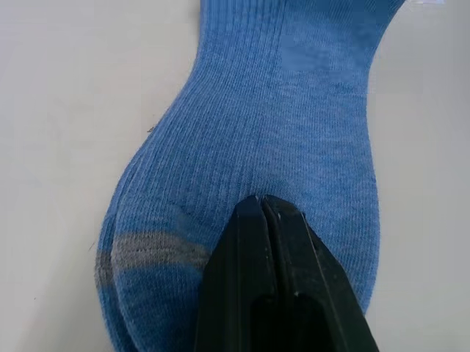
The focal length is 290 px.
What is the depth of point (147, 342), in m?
0.064
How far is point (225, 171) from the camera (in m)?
0.096
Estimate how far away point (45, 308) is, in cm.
8.5
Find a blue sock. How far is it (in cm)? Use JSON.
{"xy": [266, 117], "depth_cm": 10.8}
